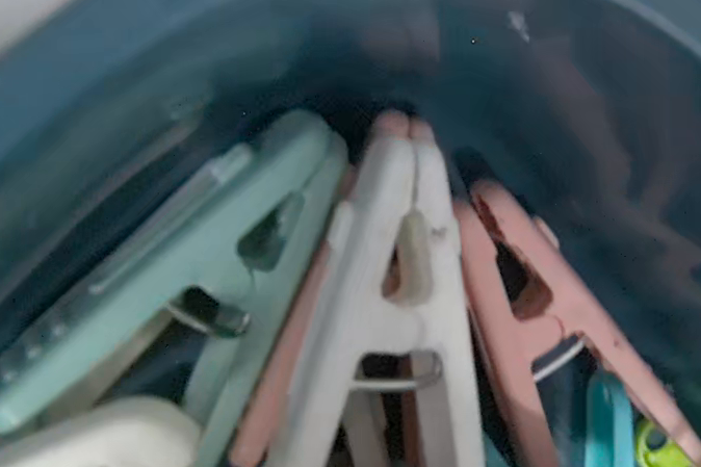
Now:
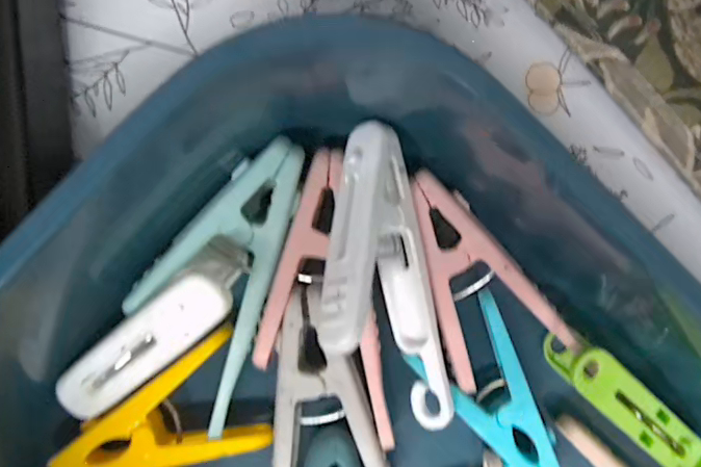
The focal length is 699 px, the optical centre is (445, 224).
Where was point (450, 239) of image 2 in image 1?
[535, 299]
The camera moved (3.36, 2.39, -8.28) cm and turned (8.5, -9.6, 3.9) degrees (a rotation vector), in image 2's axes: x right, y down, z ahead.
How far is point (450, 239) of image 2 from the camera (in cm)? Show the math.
In image 1: (535, 299)
Lens distortion: small
With the camera's turn undone = (535, 299) rotated by (-8.5, 9.6, -3.9) degrees = (671, 401)
Parallax in x = 671 - 450 = 221 px
Pixels from centre = 671 - 445 = 226 px
Depth = (focal length * move right - pixels from centre * move ahead) / parallax = (699 * 3.36 - 226 * (-8.28)) / 221 = (2348.64 - (-1871.28)) / 221 = 4219.92 / 221 = 19.1 cm
